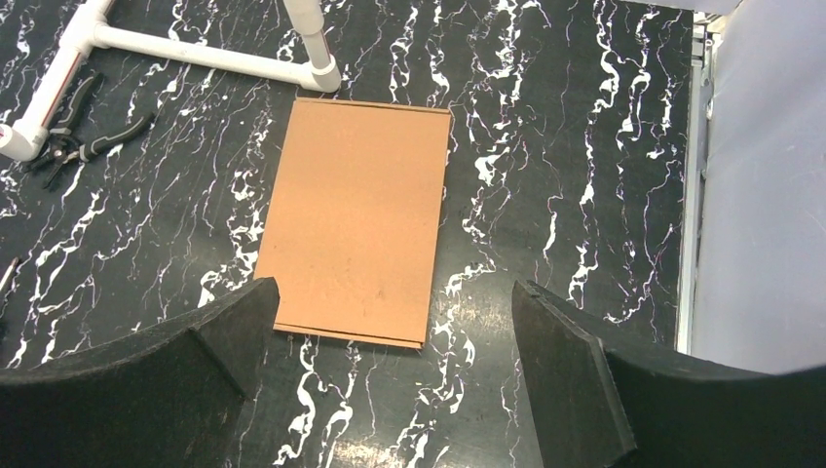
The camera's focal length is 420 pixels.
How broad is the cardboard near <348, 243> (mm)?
About 181 millimeters

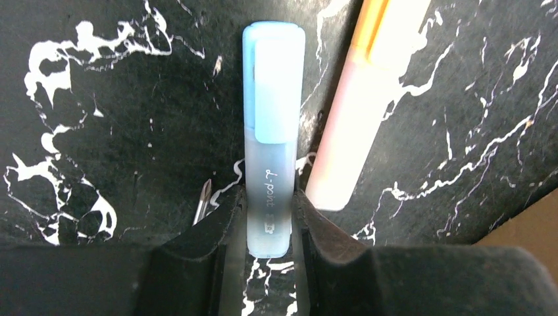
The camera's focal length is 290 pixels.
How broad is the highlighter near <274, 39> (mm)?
About 22 millimeters

